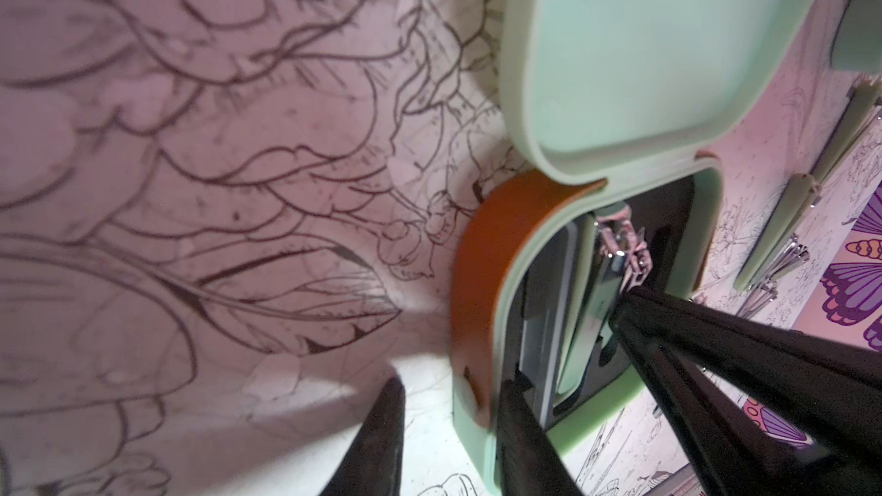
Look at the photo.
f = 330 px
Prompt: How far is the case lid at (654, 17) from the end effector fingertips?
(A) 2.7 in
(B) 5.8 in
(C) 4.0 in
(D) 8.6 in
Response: C

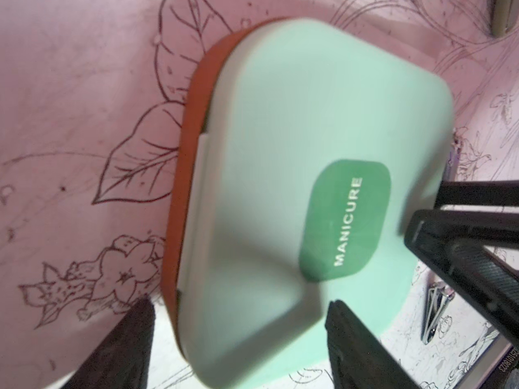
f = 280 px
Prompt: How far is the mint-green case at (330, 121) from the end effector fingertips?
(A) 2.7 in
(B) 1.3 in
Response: A

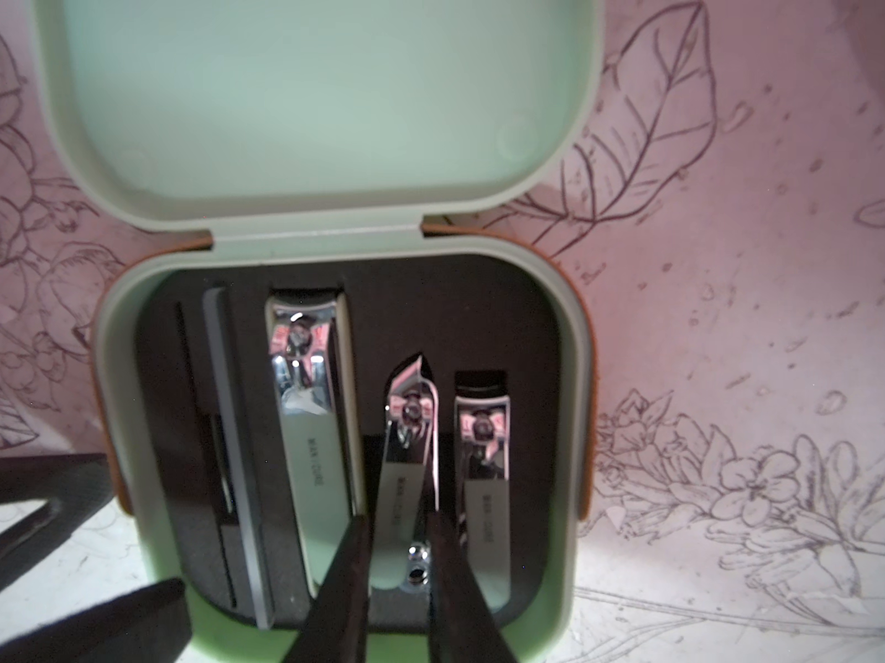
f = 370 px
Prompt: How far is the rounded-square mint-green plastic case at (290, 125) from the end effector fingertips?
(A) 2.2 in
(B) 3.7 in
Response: B

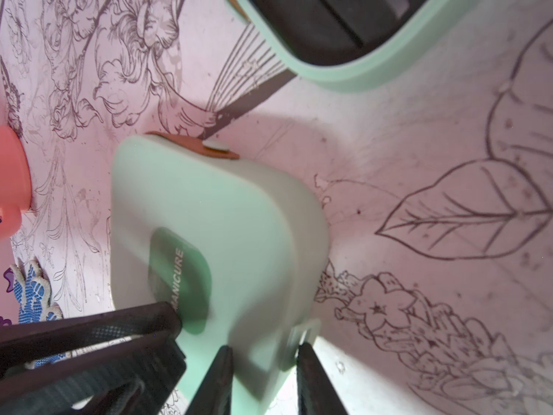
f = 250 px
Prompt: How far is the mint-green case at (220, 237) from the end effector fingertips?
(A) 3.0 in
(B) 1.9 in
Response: B

